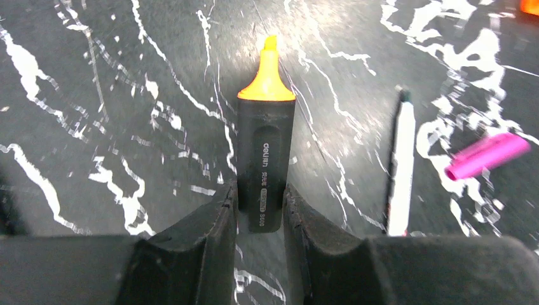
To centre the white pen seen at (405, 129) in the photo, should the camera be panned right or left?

Right.

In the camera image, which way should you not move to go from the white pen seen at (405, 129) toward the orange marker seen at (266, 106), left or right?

Right.

